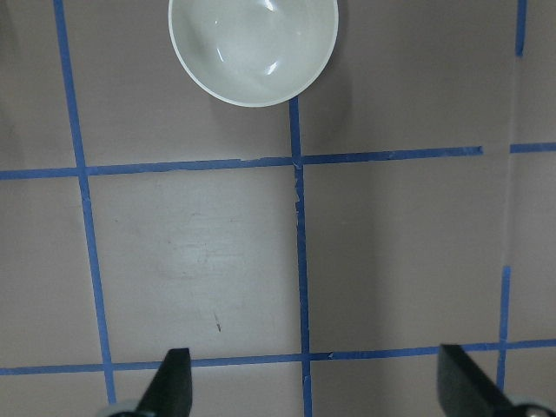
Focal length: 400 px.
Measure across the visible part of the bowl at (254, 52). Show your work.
Actual size ≈ 14.6 cm
Edge pixels: (176, 53), (331, 53)
Apparent size = 331 - 176 = 155 px
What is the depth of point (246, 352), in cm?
48.6
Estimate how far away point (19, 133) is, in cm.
43.4
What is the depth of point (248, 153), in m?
0.444
